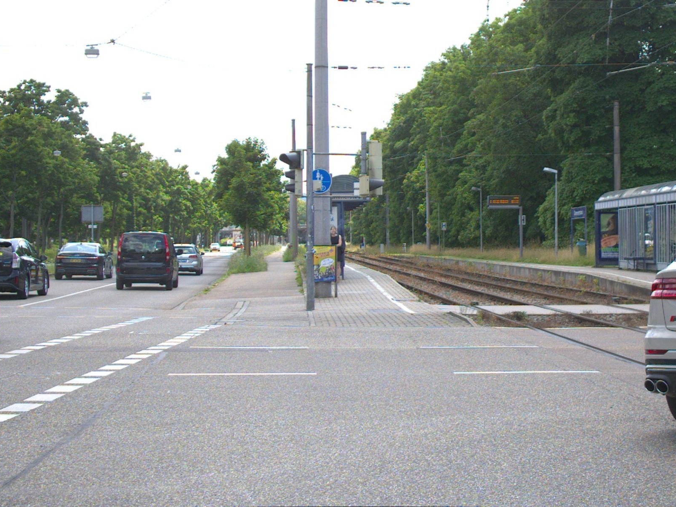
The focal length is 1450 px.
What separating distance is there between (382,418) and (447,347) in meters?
7.61

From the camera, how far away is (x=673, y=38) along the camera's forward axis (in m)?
71.9

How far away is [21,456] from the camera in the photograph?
9609mm

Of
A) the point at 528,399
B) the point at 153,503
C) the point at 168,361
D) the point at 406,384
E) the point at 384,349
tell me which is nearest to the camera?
the point at 153,503

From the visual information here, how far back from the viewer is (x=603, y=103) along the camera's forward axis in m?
73.0

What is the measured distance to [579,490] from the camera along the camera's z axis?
8.15 metres

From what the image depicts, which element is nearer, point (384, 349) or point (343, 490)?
point (343, 490)

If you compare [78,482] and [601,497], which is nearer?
[601,497]

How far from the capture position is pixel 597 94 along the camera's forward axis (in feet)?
238

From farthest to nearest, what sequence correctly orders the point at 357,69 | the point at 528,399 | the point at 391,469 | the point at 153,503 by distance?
the point at 357,69, the point at 528,399, the point at 391,469, the point at 153,503

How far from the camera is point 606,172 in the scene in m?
73.3

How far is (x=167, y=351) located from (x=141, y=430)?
7136 millimetres

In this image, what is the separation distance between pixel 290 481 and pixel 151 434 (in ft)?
7.62

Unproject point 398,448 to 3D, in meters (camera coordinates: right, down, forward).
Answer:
(0.41, 1.31, 9.78)

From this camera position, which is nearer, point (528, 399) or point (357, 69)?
point (528, 399)

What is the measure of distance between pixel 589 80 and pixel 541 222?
880 cm

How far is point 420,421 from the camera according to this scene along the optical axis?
443 inches

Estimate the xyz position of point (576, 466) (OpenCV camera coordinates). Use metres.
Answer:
(1.50, 1.33, 9.07)

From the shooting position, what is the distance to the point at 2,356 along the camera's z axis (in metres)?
17.2

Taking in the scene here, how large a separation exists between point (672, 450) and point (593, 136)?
66.8m

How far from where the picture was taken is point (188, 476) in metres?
8.75

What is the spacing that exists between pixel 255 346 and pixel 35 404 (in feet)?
22.0

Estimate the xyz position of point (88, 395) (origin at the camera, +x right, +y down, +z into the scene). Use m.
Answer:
(-2.26, 1.28, 13.14)
